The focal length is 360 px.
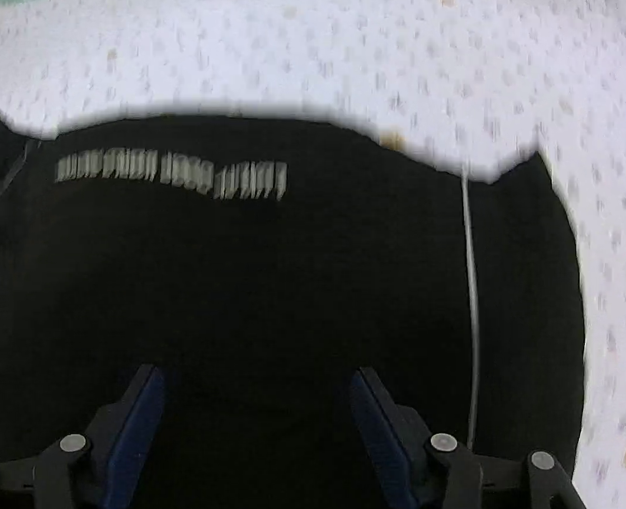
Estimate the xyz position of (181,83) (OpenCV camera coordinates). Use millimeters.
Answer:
(-135, -188, 344)

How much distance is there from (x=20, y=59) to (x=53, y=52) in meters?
0.124

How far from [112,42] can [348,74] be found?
1.174 ft

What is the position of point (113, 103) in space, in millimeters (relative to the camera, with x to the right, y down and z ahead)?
(-219, -178, 344)

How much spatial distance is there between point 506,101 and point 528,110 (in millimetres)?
24

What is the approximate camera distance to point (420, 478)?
0.217 ft

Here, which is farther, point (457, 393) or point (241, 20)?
point (241, 20)

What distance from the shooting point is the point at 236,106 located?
1.051ft

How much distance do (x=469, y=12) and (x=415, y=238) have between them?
360 millimetres

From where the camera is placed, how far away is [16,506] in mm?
42

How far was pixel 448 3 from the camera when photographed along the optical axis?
362mm

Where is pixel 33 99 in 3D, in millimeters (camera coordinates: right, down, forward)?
(-394, -240, 380)

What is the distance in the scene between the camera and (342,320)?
0.176 meters

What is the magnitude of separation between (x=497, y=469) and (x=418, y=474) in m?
0.021

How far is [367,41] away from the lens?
345 mm

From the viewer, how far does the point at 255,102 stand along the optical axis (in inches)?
12.60

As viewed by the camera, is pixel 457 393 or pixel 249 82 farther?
pixel 249 82

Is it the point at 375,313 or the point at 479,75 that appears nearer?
the point at 375,313

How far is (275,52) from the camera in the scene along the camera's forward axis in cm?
35.1

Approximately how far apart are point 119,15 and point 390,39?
0.438 m

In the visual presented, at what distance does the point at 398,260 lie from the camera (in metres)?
0.193
